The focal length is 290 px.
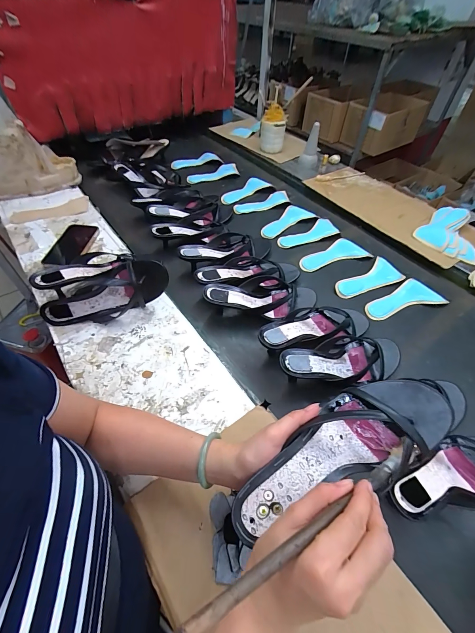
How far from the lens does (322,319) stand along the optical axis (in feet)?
2.023

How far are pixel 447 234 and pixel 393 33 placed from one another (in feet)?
6.915

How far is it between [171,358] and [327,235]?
0.572 m

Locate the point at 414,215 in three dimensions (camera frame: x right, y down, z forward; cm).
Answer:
(54.6, -31.2, 88.1)

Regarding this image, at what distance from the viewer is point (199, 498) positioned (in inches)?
15.16

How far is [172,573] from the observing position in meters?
0.348

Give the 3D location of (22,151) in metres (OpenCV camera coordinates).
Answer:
(-0.596, -0.459, 0.793)

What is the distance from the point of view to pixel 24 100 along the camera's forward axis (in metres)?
0.829

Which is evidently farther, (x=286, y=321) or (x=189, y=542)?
(x=286, y=321)

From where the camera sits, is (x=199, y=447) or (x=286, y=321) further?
(x=286, y=321)

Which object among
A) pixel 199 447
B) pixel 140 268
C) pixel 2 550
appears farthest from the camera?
pixel 140 268

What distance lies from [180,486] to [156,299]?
1.175ft

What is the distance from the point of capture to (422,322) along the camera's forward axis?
0.636m

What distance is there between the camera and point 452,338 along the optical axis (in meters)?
0.614

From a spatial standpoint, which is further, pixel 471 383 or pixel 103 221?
pixel 103 221

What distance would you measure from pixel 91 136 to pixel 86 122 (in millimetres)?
50

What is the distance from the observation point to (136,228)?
2.783ft

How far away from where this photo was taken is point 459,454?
1.518ft

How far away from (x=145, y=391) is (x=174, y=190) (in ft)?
1.992

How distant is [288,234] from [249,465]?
0.680 m

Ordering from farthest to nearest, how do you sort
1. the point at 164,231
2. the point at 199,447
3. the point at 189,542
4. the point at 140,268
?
1. the point at 164,231
2. the point at 140,268
3. the point at 189,542
4. the point at 199,447

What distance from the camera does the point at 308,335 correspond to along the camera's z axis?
0.555m

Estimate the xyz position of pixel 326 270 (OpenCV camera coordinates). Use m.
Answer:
(0.227, -0.117, 0.728)
